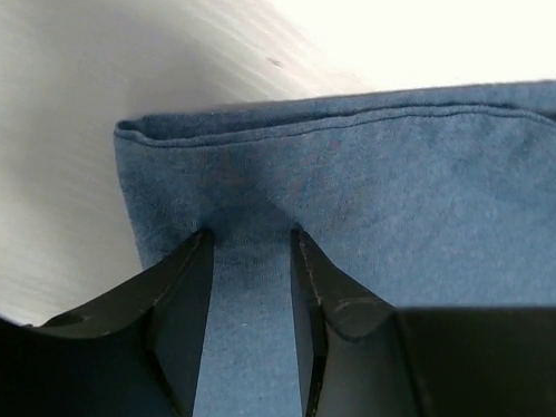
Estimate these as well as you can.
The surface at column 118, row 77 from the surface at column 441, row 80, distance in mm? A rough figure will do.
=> Roughly 92 millimetres
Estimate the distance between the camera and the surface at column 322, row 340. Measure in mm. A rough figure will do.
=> Roughly 78 millimetres
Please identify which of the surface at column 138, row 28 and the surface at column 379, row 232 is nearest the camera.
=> The surface at column 138, row 28
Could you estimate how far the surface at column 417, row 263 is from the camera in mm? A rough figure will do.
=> Roughly 171 millimetres
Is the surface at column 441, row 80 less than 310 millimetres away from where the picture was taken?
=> Yep
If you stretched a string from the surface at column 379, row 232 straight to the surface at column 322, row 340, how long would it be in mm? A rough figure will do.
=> Roughly 87 millimetres
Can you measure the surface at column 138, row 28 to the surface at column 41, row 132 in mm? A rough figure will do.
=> Roughly 40 millimetres
